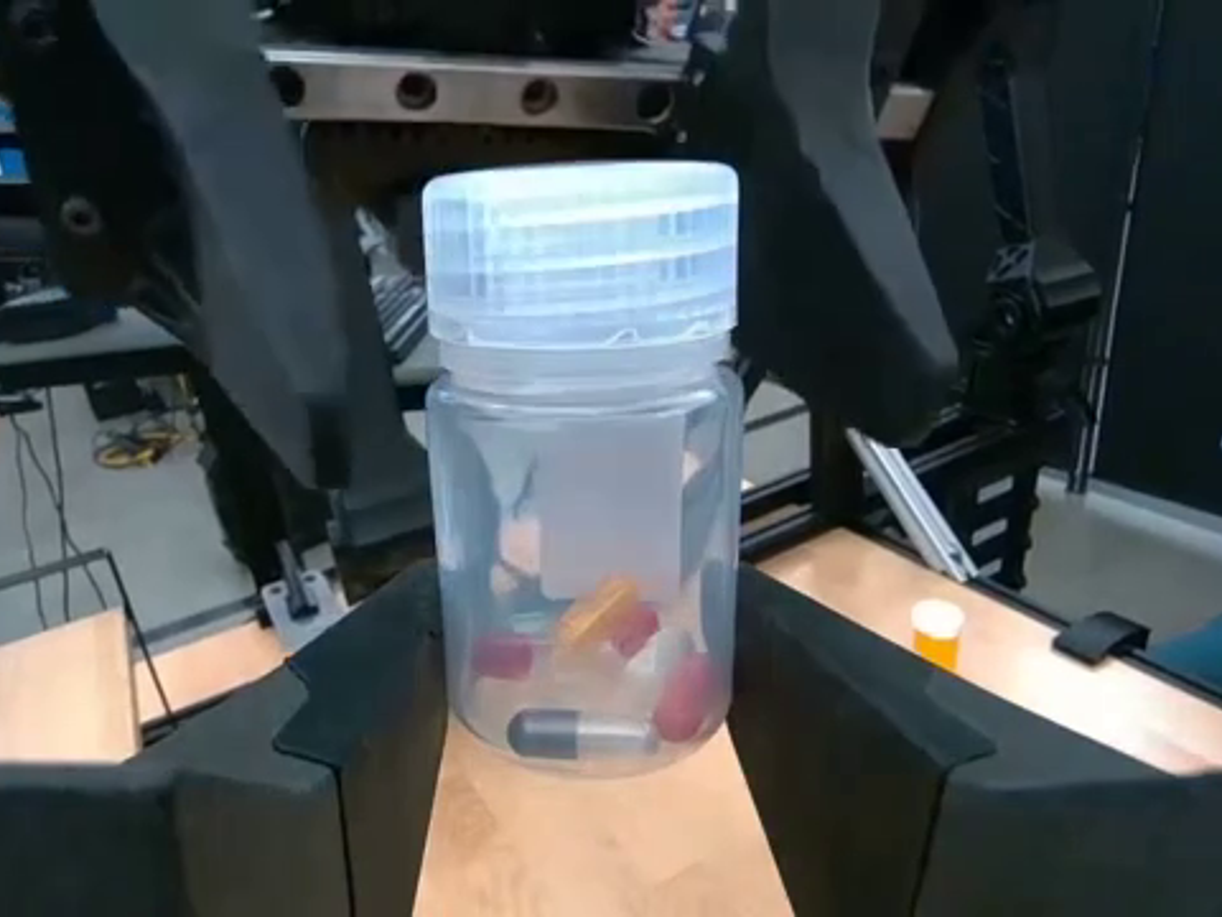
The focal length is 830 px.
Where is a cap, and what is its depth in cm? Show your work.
Location: (581, 253)
Opposite edges: (427, 263), (735, 250)
Apparent span = √((735 - 427)² + (263 - 250)²) = 308 px
True span ≈ 3.0 cm
Depth = focal length × true span / apparent span = 830 × 3.0 / 308 = 8.1 cm
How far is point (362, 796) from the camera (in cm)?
6.7
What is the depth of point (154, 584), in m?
2.426
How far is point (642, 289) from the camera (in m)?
0.076
